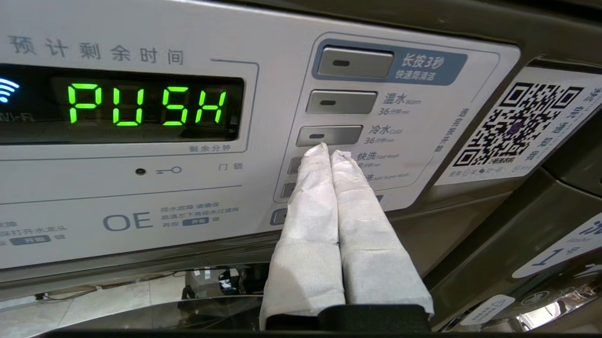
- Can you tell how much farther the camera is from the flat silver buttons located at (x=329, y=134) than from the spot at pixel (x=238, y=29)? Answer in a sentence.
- Compared with the spot at pixel (x=238, y=29), the flat silver buttons located at (x=329, y=134) are farther from the lens by 1.6 inches.
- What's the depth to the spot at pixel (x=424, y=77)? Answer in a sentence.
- The estimated depth of the spot at pixel (x=424, y=77) from the camera is 4.5 inches.
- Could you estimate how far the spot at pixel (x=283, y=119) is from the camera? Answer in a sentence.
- From where the picture was taken, the spot at pixel (x=283, y=119) is about 4.2 inches away.
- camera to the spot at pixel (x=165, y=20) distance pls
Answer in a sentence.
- In camera coordinates, the spot at pixel (x=165, y=20) has a depth of 2.9 inches.
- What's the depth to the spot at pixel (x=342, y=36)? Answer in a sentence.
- The scene depth at the spot at pixel (x=342, y=36) is 3.6 inches.
